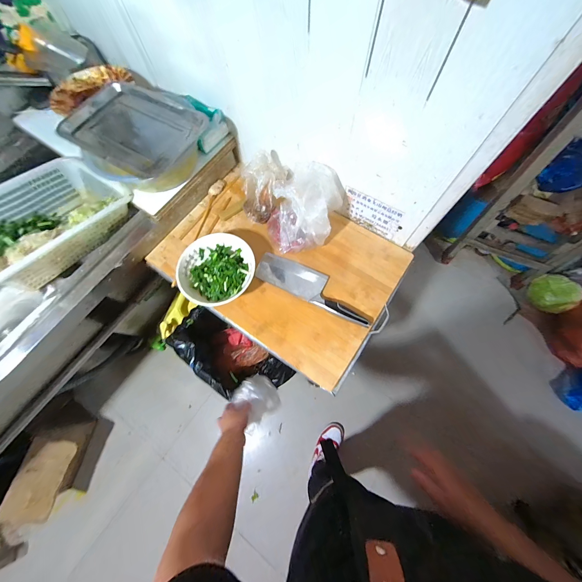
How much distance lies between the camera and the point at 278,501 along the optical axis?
1060mm

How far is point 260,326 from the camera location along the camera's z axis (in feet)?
1.929

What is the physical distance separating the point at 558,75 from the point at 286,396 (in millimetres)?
1209

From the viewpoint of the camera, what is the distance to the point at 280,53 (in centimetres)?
43.0

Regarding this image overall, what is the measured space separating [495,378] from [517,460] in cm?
33.4

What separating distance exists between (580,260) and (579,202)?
35.4 centimetres

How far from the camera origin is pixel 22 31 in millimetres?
663

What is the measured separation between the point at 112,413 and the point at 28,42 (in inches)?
53.19

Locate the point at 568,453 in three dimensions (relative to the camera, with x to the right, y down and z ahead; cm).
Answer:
(114.7, 67.4, 105.9)

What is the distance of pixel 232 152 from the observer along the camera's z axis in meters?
0.710

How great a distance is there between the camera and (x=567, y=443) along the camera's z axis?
1.072m

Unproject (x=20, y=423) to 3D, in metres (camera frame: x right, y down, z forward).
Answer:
(-0.744, 0.367, 0.706)

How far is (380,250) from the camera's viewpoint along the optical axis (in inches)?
25.26

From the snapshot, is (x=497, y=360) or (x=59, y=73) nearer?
(x=59, y=73)

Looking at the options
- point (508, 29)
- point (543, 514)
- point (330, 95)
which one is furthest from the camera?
point (543, 514)

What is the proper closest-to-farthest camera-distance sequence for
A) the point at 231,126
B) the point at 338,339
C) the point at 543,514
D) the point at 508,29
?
the point at 508,29 → the point at 338,339 → the point at 231,126 → the point at 543,514

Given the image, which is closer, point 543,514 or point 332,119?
point 332,119

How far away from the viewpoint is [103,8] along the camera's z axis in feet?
1.958

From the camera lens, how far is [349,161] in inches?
20.85

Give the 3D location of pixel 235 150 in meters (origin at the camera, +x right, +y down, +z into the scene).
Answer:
(-0.154, -0.391, 0.711)

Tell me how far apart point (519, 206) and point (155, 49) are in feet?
4.410

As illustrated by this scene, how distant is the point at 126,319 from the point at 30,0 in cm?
103.0

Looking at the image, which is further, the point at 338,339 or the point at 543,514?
the point at 543,514
